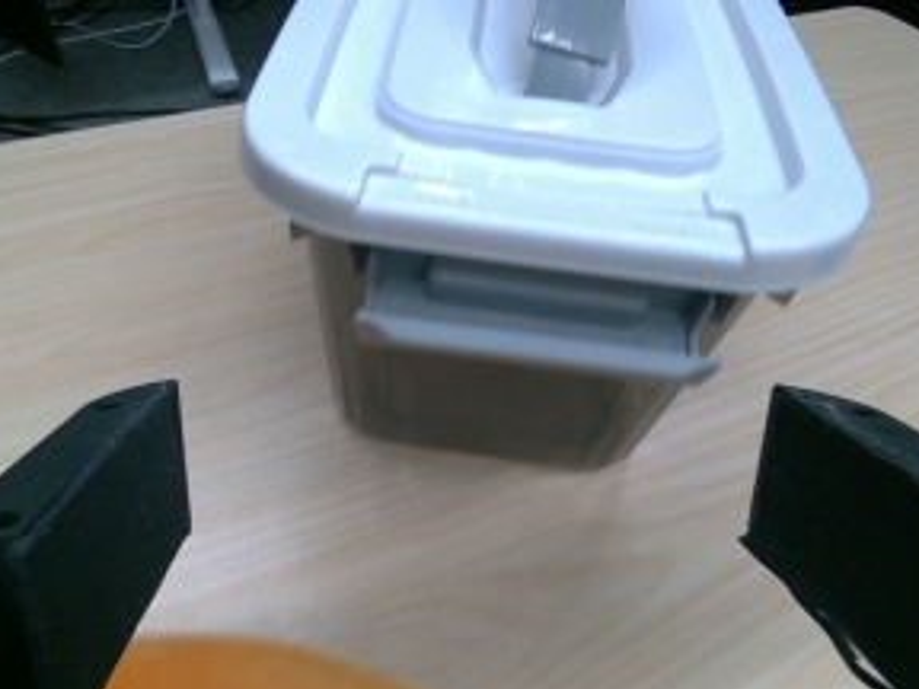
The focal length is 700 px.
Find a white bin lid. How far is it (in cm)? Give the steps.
Location: (684, 180)
Opposite edges: (244, 146), (850, 146)
Apparent size = 850 − 244 = 606 px
True size ≈ 16.7 cm
Depth = focal length × true size ÷ apparent size = 700 × 16.7 ÷ 606 = 19.3 cm
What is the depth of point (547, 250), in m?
0.168
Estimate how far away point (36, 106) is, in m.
1.581
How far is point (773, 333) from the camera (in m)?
0.336
